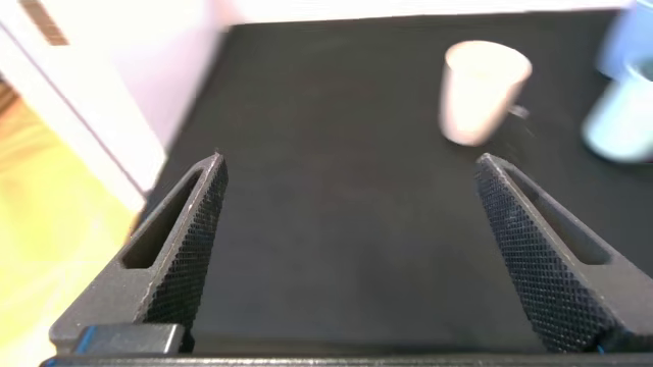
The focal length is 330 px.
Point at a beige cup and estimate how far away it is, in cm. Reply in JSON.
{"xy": [480, 91], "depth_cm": 35.1}
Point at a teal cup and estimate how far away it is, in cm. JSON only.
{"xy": [623, 116], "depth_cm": 33.0}
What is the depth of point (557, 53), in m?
0.543
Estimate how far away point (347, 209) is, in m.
0.373
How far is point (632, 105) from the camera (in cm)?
31.9
